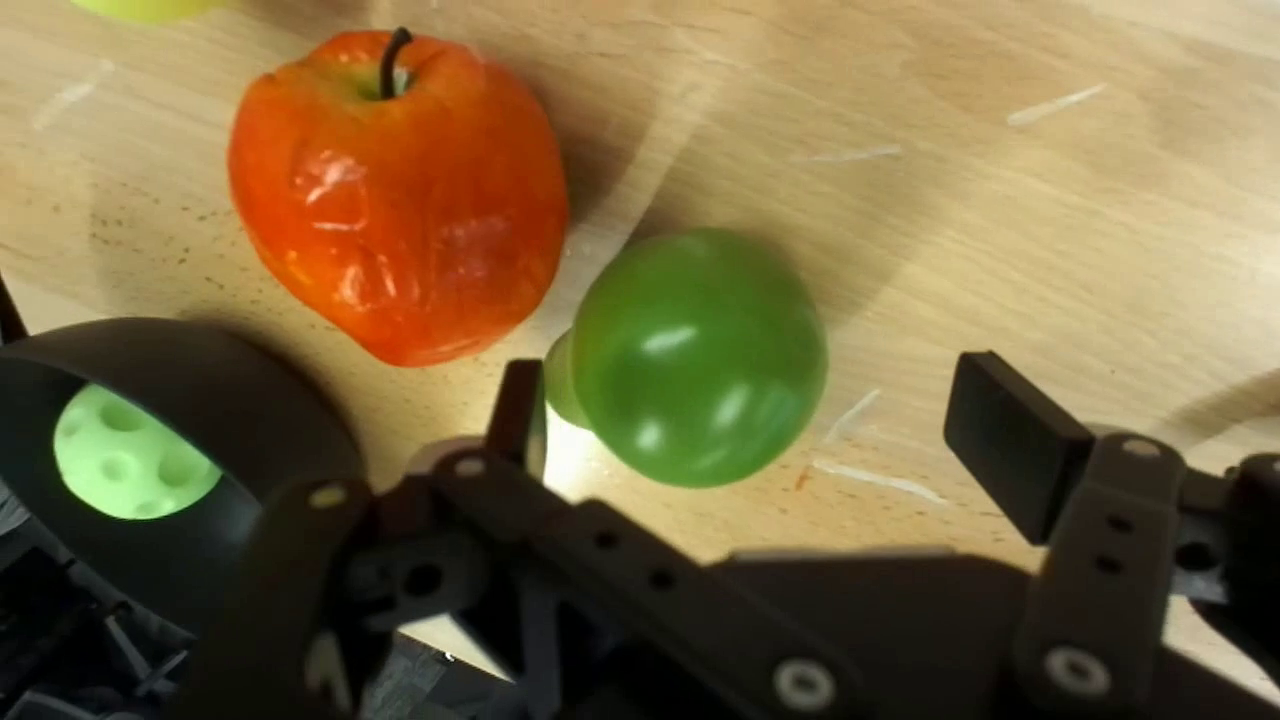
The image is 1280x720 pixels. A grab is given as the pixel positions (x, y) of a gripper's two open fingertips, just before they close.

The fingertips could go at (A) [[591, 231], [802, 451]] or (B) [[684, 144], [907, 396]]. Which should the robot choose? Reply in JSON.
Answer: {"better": "A", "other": "slips"}

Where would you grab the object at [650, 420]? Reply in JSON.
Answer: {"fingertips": [[558, 264], [859, 419]]}

